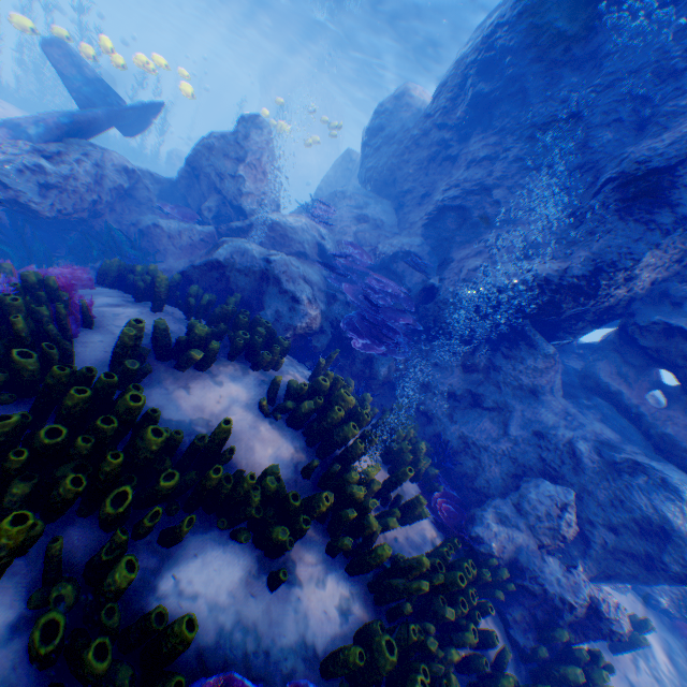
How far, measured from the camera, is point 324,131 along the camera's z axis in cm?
3925

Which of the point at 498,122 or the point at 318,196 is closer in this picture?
the point at 498,122

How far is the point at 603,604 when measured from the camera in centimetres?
450

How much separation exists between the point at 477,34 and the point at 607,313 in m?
7.77

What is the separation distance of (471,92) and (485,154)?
190 centimetres

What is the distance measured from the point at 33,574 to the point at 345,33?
2879cm

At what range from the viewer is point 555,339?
7016 mm

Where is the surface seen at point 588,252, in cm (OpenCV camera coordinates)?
(398, -147, 557)

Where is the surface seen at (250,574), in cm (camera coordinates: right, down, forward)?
(-81, 202, 299)

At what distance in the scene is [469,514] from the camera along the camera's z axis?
5.21 metres

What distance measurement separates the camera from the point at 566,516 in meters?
5.02

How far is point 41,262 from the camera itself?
754 centimetres

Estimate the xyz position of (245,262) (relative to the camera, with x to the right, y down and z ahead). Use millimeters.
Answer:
(-1878, -1549, 6566)

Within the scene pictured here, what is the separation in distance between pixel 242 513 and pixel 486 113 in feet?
33.2

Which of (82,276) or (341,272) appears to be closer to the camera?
(82,276)

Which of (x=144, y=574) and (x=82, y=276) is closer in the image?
(x=144, y=574)

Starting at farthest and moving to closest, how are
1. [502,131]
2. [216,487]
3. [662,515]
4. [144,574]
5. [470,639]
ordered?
[502,131], [662,515], [470,639], [216,487], [144,574]

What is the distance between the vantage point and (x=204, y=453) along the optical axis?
325 centimetres

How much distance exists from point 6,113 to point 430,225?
68.1 feet

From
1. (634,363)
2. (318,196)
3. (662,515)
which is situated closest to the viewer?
(662,515)

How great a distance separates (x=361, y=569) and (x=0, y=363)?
3.73 metres

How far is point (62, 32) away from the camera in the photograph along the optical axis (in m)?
11.7

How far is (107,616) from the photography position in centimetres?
210
